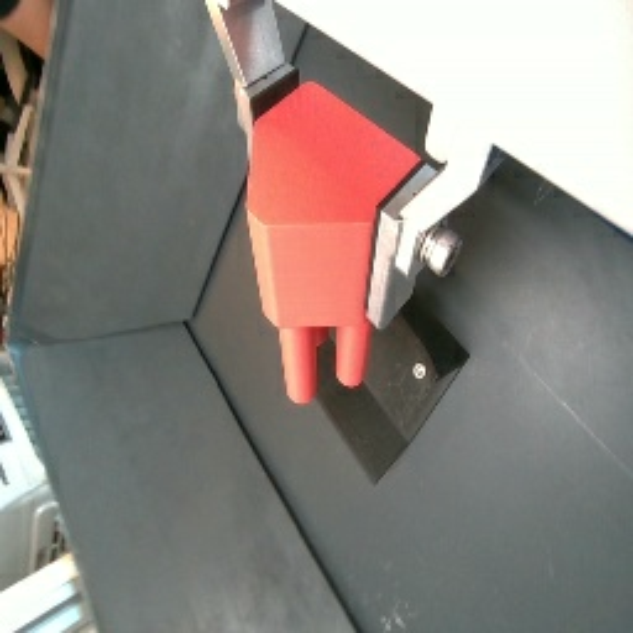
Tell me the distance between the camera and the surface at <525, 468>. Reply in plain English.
It's about 28.4 cm away.
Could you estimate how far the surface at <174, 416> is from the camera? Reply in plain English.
Depth: 46.7 cm.
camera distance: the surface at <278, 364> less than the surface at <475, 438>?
No
